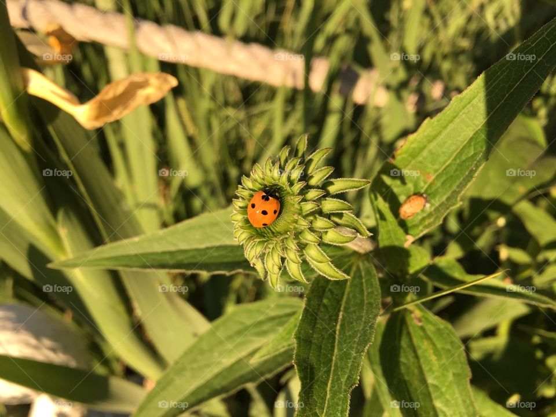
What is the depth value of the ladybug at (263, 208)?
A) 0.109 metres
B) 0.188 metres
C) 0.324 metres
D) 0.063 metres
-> A
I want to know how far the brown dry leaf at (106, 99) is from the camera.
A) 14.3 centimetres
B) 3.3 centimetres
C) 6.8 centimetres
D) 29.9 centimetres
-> A
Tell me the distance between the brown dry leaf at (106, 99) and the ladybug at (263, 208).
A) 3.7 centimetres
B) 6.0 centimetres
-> B
